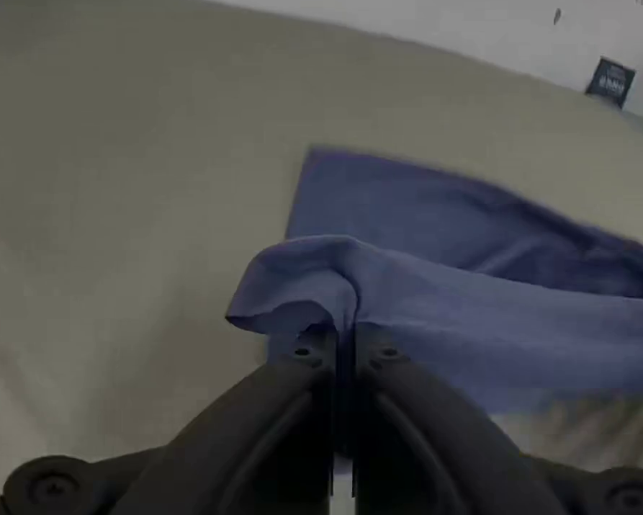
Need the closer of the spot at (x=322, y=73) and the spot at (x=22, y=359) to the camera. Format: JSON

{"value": "spot at (x=22, y=359)"}

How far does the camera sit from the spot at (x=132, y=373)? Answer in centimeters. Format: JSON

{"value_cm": 24.4}

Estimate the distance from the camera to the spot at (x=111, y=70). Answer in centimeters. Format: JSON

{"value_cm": 46.9}

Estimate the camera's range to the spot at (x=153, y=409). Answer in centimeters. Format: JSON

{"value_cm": 23.4}

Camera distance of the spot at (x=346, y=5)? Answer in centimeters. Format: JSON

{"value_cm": 85.1}

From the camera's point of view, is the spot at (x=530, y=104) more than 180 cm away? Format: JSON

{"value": false}

